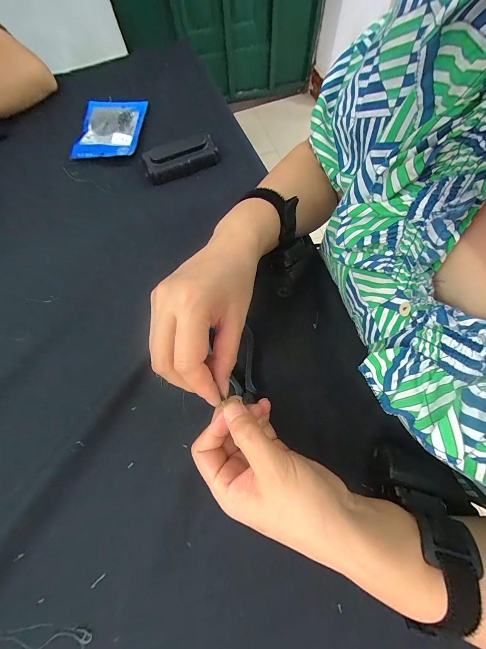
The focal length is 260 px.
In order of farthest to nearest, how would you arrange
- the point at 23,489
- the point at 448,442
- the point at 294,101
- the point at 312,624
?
the point at 294,101, the point at 23,489, the point at 312,624, the point at 448,442

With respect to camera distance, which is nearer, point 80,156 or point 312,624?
point 312,624

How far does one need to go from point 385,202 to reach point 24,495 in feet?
1.300

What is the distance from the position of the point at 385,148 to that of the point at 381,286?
9.8 cm

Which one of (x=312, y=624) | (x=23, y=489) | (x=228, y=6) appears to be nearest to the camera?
(x=312, y=624)

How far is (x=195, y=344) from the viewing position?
0.554ft

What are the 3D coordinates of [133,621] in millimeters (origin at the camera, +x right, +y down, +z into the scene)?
(-93, 252, 226)

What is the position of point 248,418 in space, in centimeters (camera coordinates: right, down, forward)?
(0.4, 6.5, 18.4)

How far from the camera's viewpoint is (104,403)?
281 mm

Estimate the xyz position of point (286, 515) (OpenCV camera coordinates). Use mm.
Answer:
(27, 119, 165)

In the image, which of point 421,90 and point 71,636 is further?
point 71,636

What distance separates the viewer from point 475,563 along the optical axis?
0.557 ft

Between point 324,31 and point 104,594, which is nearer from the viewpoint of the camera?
point 104,594

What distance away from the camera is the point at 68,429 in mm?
269

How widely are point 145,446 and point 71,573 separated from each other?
11.7 centimetres

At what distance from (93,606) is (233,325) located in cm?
27.7

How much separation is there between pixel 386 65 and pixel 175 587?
43.4 cm

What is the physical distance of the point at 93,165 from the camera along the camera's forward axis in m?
0.405

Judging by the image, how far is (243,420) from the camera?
0.598 ft

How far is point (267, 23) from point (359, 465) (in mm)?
2155

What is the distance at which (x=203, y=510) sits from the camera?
25.1cm

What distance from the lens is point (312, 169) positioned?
1.003 feet

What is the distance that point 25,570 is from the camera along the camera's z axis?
23.8cm
